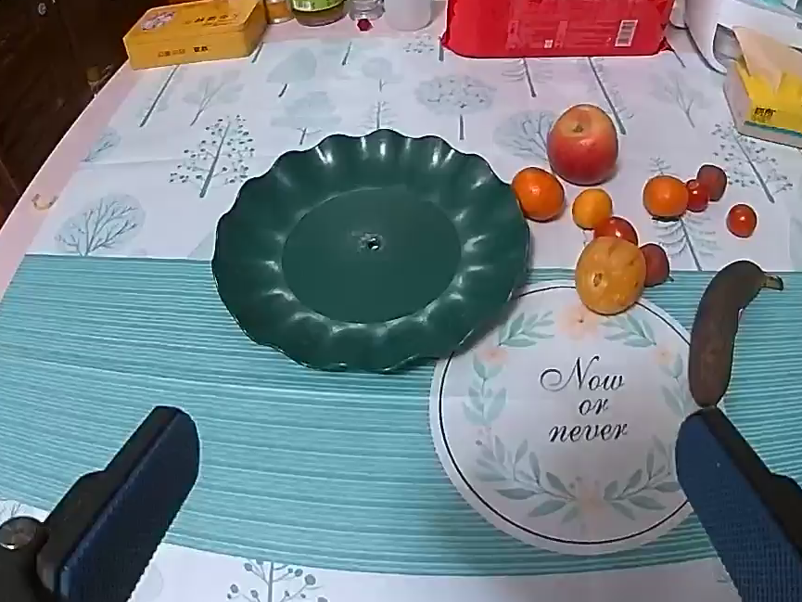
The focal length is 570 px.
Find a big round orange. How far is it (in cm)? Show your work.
Location: (539, 189)
Endpoints: (528, 167), (551, 218)
Size in pixels = √((551 - 528)² + (218 - 167)²) = 56 px
True size ≈ 4.5 cm
Distance = focal length · true size / size in pixels = 570 · 4.5 / 56 = 45.8 cm
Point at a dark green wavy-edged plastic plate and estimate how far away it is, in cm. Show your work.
Location: (375, 252)
Endpoints: (215, 245), (528, 255)
Size in pixels = √((528 - 215)² + (255 - 245)²) = 313 px
True size ≈ 24.1 cm
Distance = focal length · true size / size in pixels = 570 · 24.1 / 313 = 43.9 cm
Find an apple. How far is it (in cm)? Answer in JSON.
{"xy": [585, 139], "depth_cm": 47.0}
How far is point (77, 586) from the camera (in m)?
0.061
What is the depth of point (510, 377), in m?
0.376
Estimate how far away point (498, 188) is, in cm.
46.5
